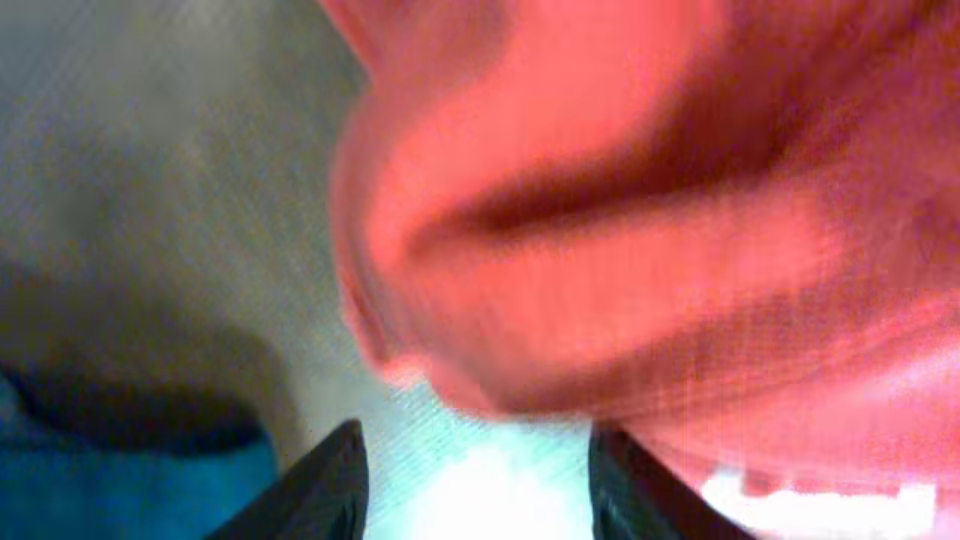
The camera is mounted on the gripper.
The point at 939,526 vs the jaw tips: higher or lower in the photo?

lower

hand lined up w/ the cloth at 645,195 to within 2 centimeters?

no

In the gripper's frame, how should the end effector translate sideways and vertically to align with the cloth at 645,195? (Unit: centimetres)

3.3 centimeters to the right, 4.3 centimeters up

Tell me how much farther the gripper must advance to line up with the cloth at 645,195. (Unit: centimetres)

2.2 centimeters

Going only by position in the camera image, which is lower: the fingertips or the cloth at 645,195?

the fingertips

